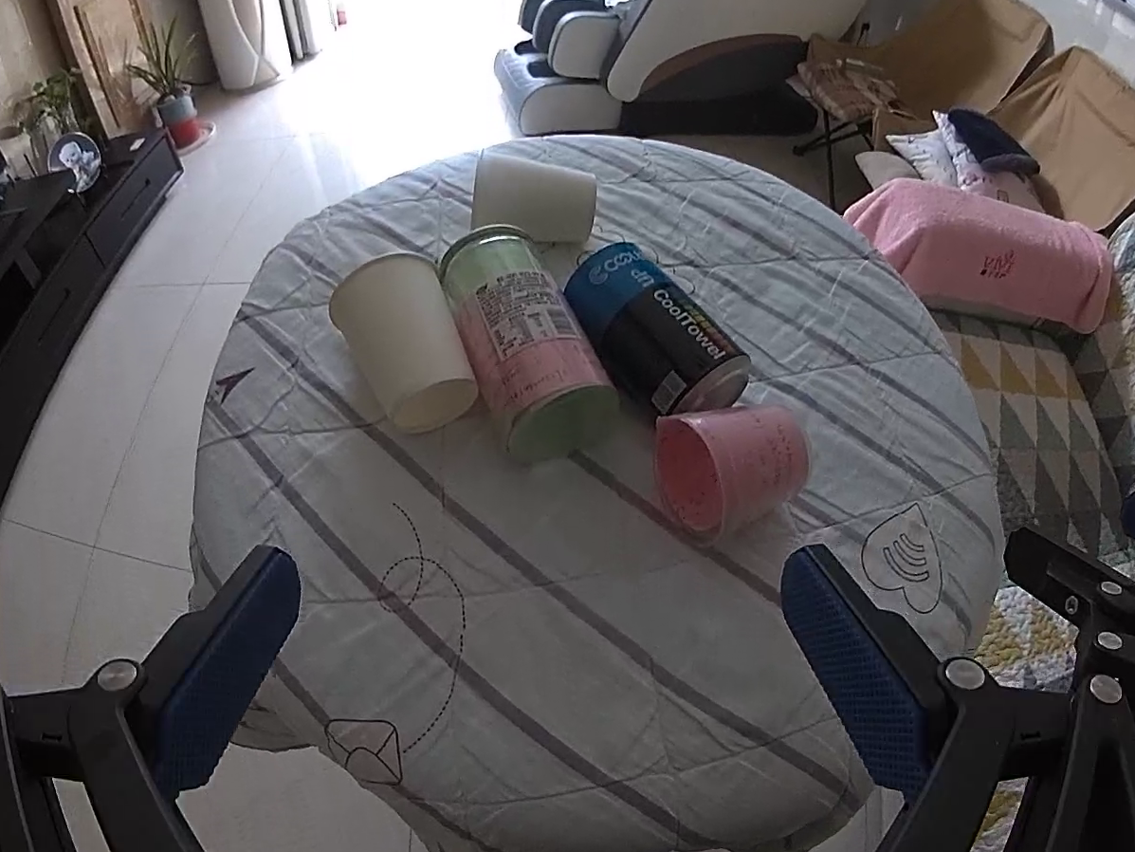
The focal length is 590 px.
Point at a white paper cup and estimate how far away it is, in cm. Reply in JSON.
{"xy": [388, 307], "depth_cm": 31.7}
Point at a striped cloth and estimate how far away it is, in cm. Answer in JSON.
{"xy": [551, 679], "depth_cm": 25.7}
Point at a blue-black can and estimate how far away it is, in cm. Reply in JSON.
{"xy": [656, 342], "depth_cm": 31.6}
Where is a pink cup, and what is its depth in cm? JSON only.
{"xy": [725, 466], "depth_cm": 26.2}
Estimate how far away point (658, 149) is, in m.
0.526
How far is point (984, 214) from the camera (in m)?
0.760
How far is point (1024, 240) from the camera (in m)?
0.742
